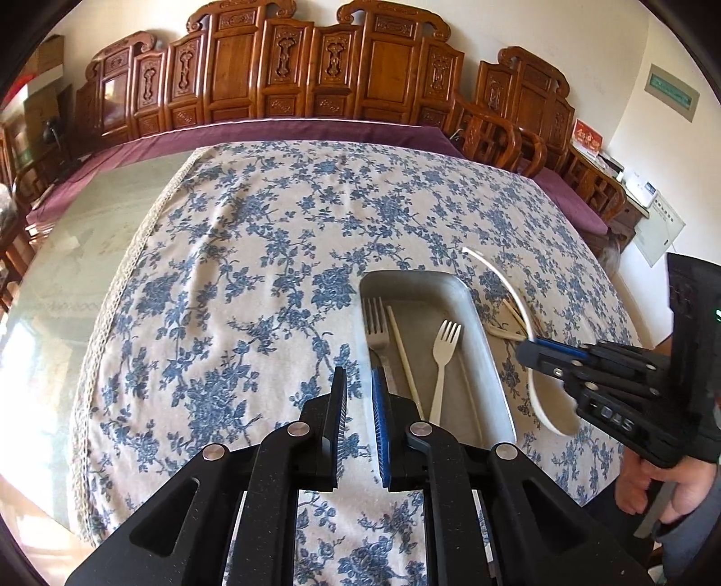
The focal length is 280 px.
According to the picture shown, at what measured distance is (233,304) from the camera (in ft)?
0.973

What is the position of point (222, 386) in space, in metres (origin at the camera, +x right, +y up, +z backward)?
(-0.136, -0.079, -0.241)

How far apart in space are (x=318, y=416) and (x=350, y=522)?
0.177 m

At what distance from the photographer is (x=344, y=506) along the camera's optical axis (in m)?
0.194

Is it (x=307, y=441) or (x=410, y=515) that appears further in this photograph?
(x=410, y=515)

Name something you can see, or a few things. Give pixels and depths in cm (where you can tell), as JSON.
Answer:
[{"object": "tray", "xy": [428, 276], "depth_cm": 29.8}, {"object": "serving spoon", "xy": [518, 298]}, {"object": "chopstick", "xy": [403, 356], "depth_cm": 28.5}]

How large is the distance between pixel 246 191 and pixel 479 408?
1.566ft

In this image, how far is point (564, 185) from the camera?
1.071 meters

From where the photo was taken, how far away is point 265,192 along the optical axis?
1.409 feet

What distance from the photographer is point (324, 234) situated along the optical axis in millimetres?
382

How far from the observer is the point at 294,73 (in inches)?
34.07

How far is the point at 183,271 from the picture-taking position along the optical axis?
31.2cm

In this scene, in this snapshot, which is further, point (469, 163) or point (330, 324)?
point (469, 163)

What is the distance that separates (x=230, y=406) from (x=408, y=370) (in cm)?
18.2

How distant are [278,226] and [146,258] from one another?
0.686ft

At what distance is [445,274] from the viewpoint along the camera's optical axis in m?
0.294

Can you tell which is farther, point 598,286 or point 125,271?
point 598,286

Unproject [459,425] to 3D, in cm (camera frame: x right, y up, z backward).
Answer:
(10.2, -12.1, -25.1)
